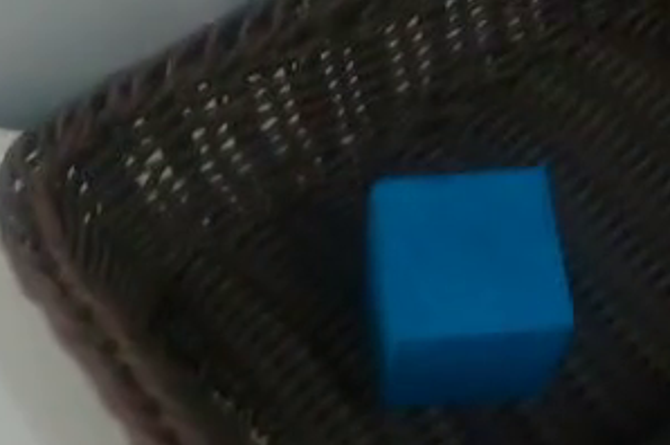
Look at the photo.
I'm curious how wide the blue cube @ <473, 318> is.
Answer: approximately 52 millimetres
